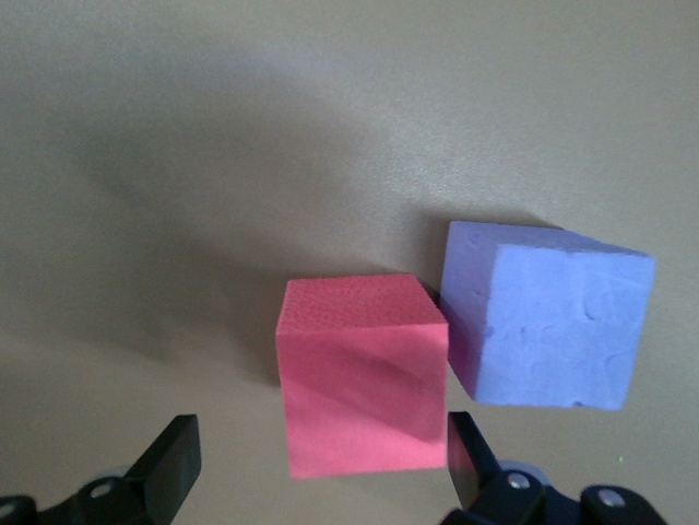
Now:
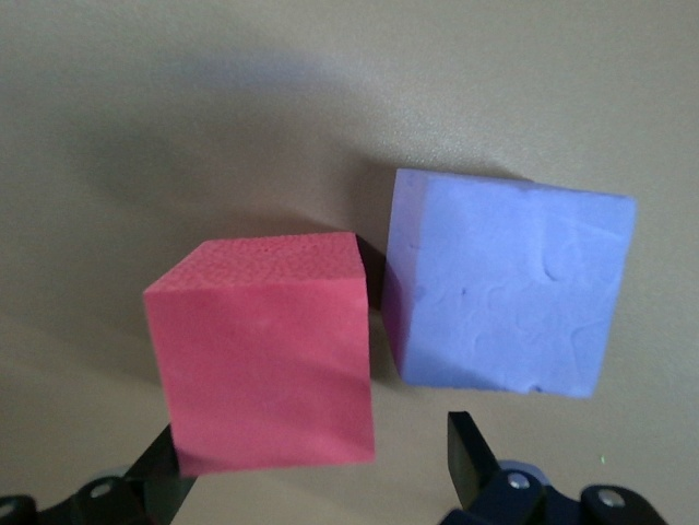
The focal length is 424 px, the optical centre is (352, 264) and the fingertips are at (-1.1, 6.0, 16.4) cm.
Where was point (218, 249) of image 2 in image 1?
[308, 290]
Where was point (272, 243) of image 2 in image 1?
[350, 285]
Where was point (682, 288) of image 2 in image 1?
[685, 312]
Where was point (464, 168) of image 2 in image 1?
[506, 219]
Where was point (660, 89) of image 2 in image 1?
[664, 152]
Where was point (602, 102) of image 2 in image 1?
[618, 163]
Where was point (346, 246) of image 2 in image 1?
[416, 290]
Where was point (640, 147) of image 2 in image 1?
[649, 198]
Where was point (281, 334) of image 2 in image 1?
[381, 366]
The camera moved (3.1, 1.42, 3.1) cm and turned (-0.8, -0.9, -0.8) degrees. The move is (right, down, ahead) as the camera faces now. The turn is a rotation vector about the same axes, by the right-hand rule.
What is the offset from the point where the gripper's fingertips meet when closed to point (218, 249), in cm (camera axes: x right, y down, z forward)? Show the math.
In image 1: (308, 290)
Lens distortion: small
Without the rotation = (308, 290) rotated by (0.8, 0.9, 0.8) degrees = (314, 283)
Disparity in x = 314 − 218 = 96 px
Pixels from centre = 314 − 352 = -38 px
Depth = (focal length × move right − pixels from centre × move ahead) ÷ disparity = (424 × 3.1 − (-38) × 3.1) ÷ 96 = (1314.4 − (-117.8)) ÷ 96 = 1432.2 ÷ 96 = 14.9 cm
Right of the camera = (x − centre x) × depth ÷ focal length = (218 − 352) × 14.9 ÷ 424 = -4.7 cm
Down from the camera = (y − centre y) × depth ÷ focal length = (249 − 264) × 14.9 ÷ 424 = -0.5 cm
From the fingertips = (right, down, depth) − fingertips = (-4.7, -0.5, 14.9) − (-1.1, 6.0, 16.4) = (-3.6, -6.5, -1.5) cm
Would the fingertips close on that exact spot? no
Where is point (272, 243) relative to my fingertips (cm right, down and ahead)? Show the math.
In image 1: (350, 285)
Lens distortion: small
Without the rotation = (350, 285) rotated by (0.8, 0.9, 0.8) degrees = (356, 279)
Disparity in x = 356 − 272 = 84 px
Pixels from centre = 356 − 352 = 4 px
Depth = (focal length × move right − pixels from centre × move ahead) ÷ disparity = (424 × 3.1 − 4 × 3.1) ÷ 84 = (1314.4 − 12.4) ÷ 84 = 1302 ÷ 84 = 15.5 cm
Right of the camera = (x − centre x) × depth ÷ focal length = (272 − 352) × 15.5 ÷ 424 = -2.9 cm
Down from the camera = (y − centre y) × depth ÷ focal length = (243 − 264) × 15.5 ÷ 424 = -0.8 cm
From the fingertips = (right, down, depth) − fingertips = (-2.9, -0.8, 15.5) − (-1.1, 6.0, 16.4) = (-1.8, -6.8, -0.9) cm
Would the fingertips close on that exact spot? no
